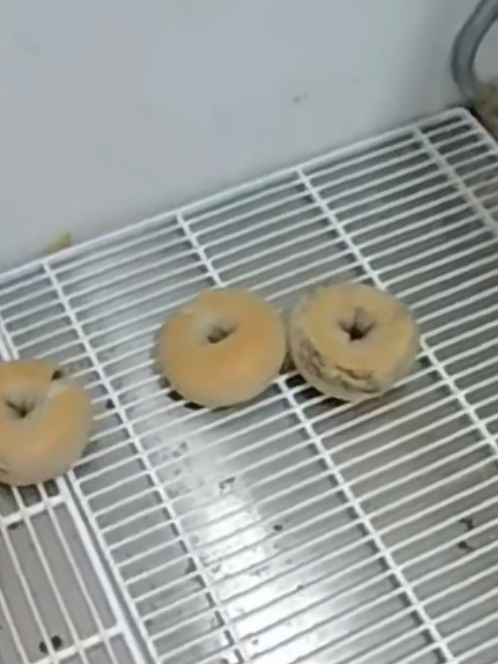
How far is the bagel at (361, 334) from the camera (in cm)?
80.7
